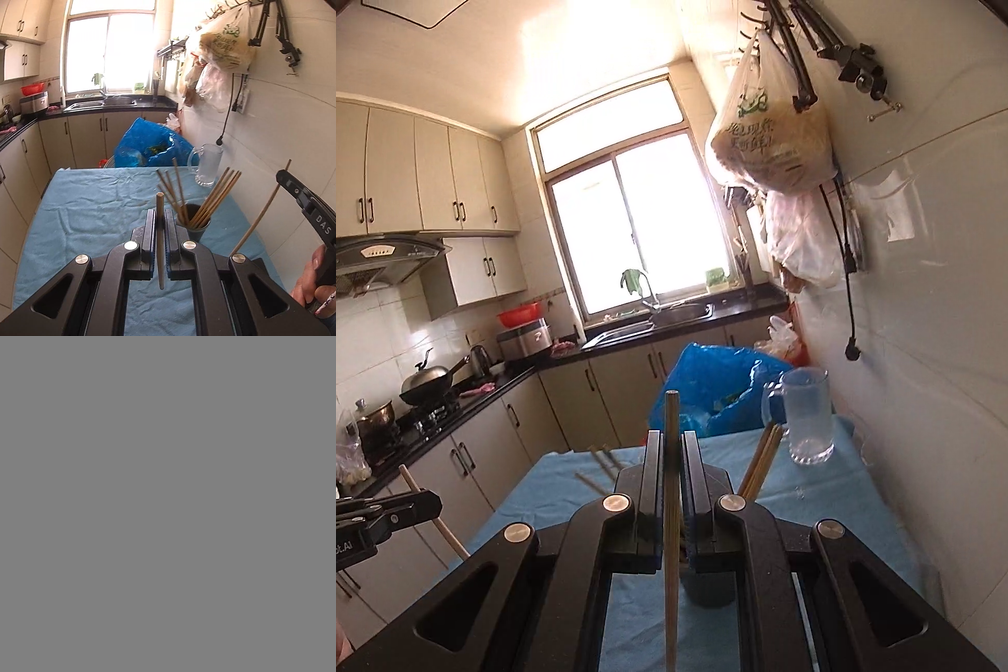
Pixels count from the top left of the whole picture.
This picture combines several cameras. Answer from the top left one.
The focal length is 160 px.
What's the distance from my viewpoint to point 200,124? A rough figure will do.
1.04 m

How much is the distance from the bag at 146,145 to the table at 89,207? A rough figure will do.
0.55 m

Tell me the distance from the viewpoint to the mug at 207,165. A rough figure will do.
0.58 m

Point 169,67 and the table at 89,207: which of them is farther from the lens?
point 169,67

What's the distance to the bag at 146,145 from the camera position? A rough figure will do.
0.92 m

